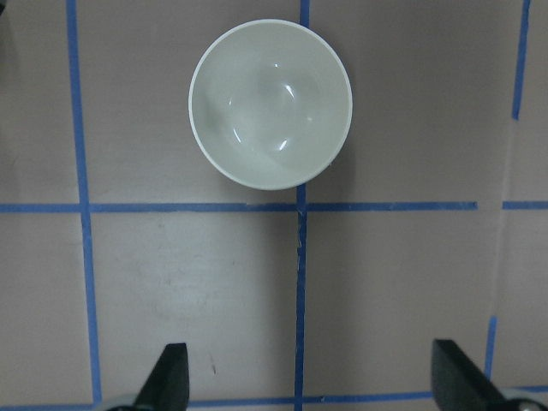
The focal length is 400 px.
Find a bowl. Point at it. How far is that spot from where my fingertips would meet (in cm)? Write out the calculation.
Where the fingertips would meet: at (307, 349), depth ≈ 16.0 cm
Bowl: at (271, 93), depth ≈ 42.9 cm
Ahead = object depth - fingertip depth = 42.9 - 16.0 = 26.9 cm
Right of the fingertips ≈ -1.8 cm
Down from the fingertips ≈ -18.0 cm
Straight-line distance = √(ahead² + right² + down²) = √(26.9² + (-1.8)² + (-18.0)²) = 32.4 cm
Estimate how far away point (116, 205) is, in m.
0.437
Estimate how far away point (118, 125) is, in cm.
42.3
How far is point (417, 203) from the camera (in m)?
0.459
